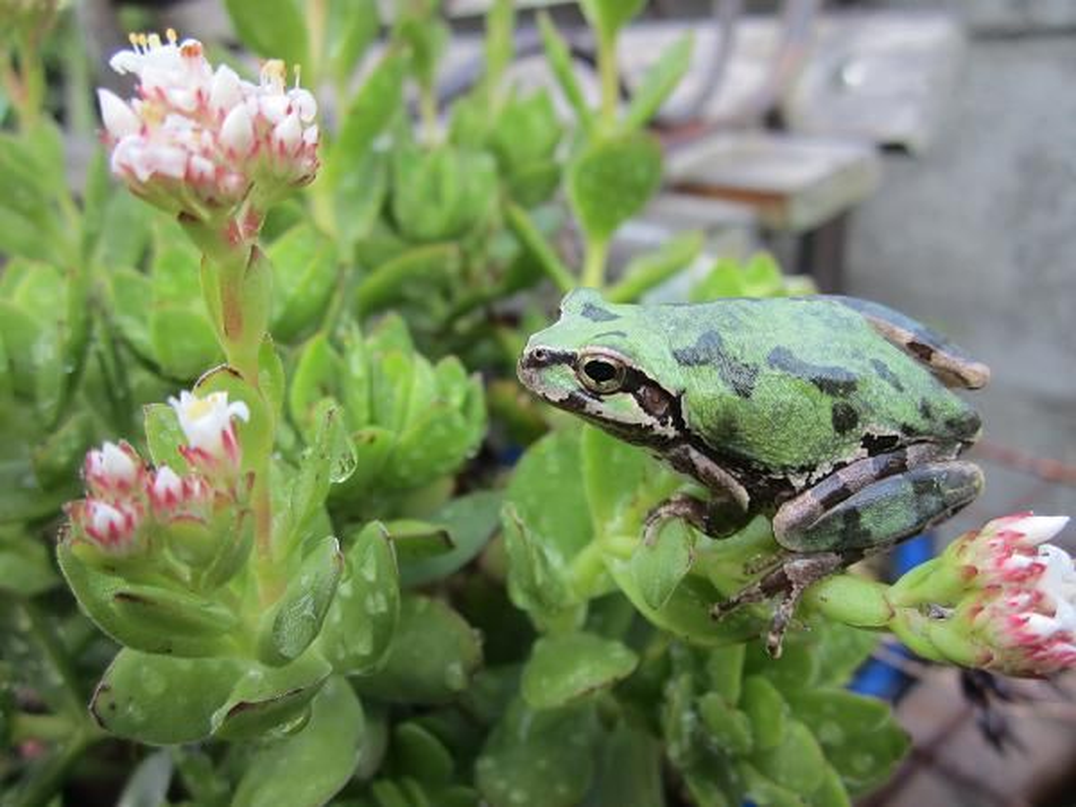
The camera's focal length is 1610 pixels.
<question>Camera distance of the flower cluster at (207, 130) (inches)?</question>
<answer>4.4 in</answer>
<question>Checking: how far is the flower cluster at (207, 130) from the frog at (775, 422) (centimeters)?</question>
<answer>5.2 cm</answer>
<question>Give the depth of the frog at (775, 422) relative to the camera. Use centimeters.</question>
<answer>13.3 cm</answer>
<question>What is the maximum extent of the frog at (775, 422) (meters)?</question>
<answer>0.040 m</answer>
